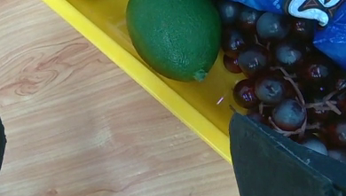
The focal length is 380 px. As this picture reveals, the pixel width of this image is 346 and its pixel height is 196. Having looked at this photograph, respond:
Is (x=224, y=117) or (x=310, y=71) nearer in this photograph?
(x=310, y=71)

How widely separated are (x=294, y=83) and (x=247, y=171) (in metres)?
0.147

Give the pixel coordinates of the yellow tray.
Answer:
[99,26]

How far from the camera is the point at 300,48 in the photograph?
25.5cm

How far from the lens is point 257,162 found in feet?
0.406

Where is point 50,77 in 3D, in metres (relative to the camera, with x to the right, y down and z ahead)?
(-0.112, -0.018, 0.336)

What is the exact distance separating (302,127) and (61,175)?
198mm

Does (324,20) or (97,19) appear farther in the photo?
(97,19)

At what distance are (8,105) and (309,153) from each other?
0.988 feet

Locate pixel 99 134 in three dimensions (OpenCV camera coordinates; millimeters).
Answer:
(-64, 31, 325)

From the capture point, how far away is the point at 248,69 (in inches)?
10.09

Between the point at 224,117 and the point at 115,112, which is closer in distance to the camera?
the point at 224,117

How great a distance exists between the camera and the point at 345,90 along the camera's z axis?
255 millimetres

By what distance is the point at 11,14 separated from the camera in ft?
1.142

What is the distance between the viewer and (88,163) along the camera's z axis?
32.4cm

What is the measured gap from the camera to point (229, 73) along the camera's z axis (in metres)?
0.305

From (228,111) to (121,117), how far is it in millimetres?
88

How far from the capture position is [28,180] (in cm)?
33.1
